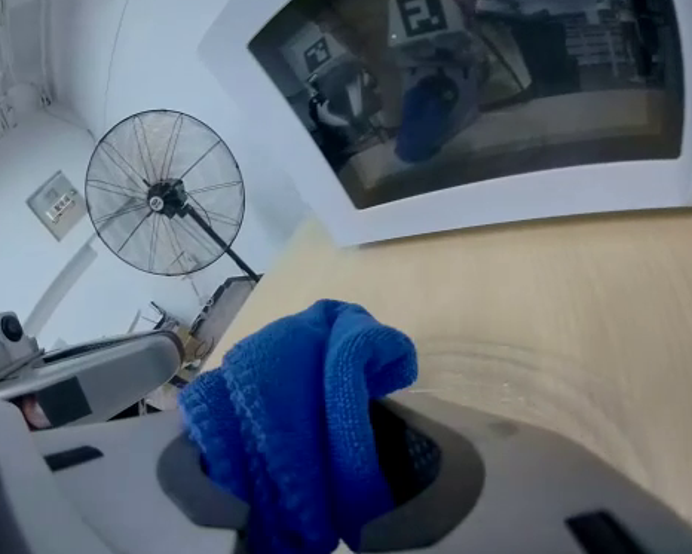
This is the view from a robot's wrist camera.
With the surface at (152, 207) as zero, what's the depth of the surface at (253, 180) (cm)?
The surface at (253, 180) is farther by 37.2cm.
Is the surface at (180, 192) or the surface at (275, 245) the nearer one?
The surface at (180, 192) is nearer the lens.
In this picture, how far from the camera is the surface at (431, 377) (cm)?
Depth: 12.9cm.
